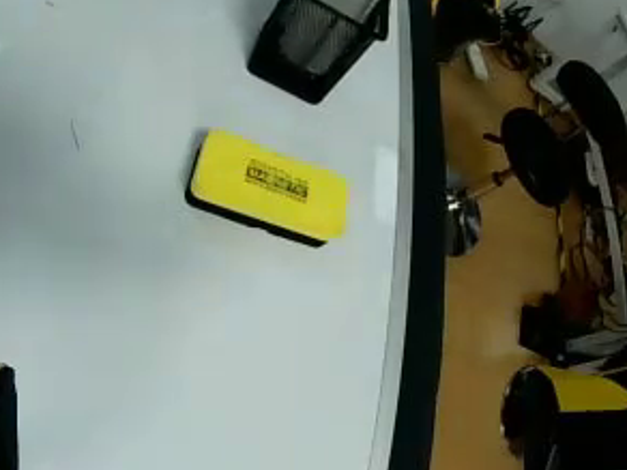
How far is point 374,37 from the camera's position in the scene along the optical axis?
0.980 feet

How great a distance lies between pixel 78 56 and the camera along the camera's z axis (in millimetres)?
285

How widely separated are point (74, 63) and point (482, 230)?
1.648 metres

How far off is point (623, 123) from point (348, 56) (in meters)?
1.295

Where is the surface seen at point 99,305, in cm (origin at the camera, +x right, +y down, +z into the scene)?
(-12.6, 4.5, 24.7)

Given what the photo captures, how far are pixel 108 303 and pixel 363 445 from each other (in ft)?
0.655

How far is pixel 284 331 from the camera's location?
30.1 centimetres

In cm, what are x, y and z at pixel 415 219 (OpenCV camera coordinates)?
(9.0, -1.2, 39.3)

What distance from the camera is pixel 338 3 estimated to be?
0.304 meters

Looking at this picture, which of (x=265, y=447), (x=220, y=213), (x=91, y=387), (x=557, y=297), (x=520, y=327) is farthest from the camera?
(x=557, y=297)

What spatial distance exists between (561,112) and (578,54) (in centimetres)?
63.1

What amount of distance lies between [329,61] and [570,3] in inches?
114.09

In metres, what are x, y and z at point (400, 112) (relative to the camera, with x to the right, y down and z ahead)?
(0.088, -0.119, 0.433)

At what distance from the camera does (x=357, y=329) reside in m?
0.329

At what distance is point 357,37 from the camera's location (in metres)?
0.300

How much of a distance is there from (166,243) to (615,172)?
3165 millimetres

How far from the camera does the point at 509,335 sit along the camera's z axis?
1.588 m

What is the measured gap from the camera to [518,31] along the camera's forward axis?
244.1 centimetres

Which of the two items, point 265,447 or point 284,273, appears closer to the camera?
point 265,447

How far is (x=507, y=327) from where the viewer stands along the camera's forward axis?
1595mm

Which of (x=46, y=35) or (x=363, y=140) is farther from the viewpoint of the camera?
(x=363, y=140)

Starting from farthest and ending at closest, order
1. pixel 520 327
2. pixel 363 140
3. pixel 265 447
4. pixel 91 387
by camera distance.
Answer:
pixel 520 327 > pixel 363 140 > pixel 265 447 > pixel 91 387

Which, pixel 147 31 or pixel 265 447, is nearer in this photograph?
pixel 265 447
